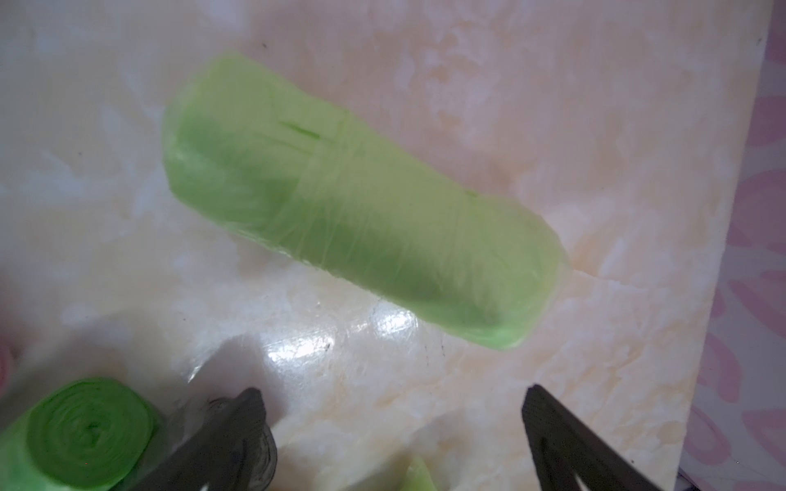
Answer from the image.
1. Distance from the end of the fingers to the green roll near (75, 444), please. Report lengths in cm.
about 11.7 cm
